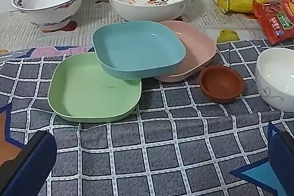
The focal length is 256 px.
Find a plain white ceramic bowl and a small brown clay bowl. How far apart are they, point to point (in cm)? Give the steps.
Plain white ceramic bowl: pixel (289, 79), depth: about 40.2 cm
Small brown clay bowl: pixel (221, 83), depth: about 41.0 cm
Offset across the image: about 12.3 cm
Depth offset = 41.0 - 40.2 = 0.8 cm
Total distance = sqrt(offset across the image^2 + depth offset^2) = sqrt(12.3^2 + 0.8^2) = 12.3 cm
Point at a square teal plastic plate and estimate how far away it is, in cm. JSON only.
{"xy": [140, 49], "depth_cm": 44.0}
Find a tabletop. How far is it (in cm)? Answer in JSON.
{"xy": [167, 187], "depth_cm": 27.9}
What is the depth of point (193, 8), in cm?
63.9
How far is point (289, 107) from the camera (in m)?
0.344
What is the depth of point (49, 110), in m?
0.361
